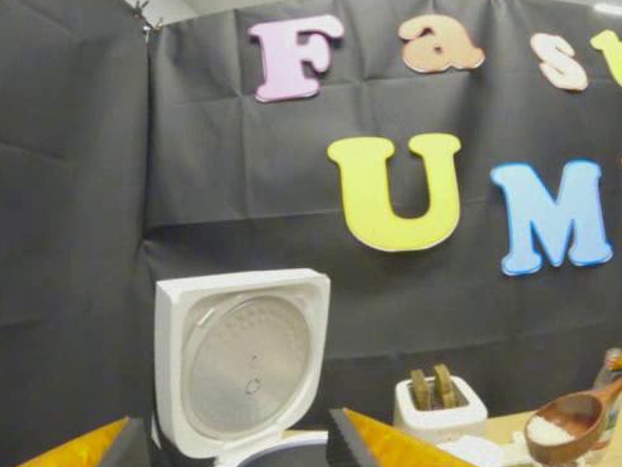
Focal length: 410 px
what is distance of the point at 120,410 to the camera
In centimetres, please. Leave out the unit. 88.2
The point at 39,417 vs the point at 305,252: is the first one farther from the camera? no
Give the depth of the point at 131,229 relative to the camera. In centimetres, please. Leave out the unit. 105.3
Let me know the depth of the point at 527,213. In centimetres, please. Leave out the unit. 94.2
